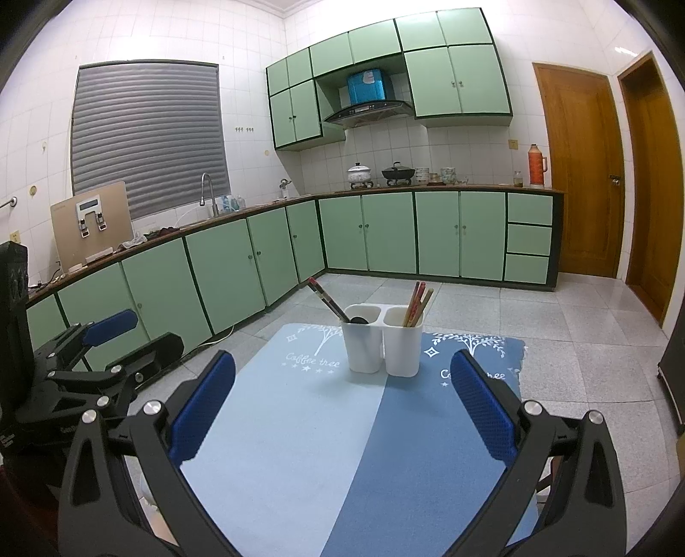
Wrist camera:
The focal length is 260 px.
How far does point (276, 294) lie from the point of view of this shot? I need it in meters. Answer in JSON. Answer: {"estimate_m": 2.03}
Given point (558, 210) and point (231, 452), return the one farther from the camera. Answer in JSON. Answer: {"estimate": "point (558, 210)"}
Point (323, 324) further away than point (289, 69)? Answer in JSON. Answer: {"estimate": false}
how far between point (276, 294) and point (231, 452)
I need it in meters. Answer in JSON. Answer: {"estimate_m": 1.74}
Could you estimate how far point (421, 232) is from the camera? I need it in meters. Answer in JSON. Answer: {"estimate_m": 2.01}
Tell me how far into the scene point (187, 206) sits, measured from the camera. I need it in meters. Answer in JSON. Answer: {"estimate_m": 1.81}
